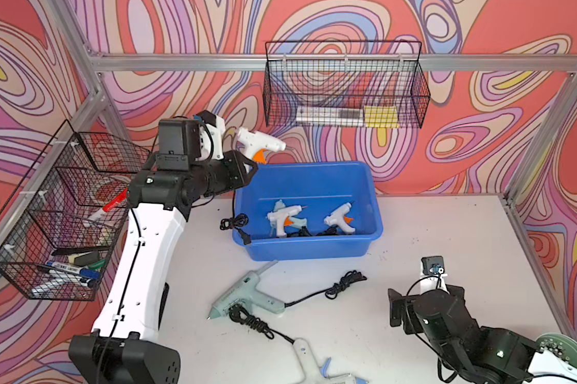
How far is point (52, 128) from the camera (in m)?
0.77
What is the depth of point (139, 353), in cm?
42.9
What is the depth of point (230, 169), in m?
0.67
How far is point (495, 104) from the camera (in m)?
1.03
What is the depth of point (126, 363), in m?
0.43
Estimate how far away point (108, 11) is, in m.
0.84
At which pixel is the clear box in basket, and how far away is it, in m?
(334, 115), 0.837 m
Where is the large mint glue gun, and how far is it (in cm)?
(247, 290), 98.0 cm
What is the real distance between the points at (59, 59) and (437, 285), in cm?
92.1
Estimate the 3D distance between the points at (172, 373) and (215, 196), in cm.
30.0
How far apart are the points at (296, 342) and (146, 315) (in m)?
0.50
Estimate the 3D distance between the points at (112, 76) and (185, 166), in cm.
57.5
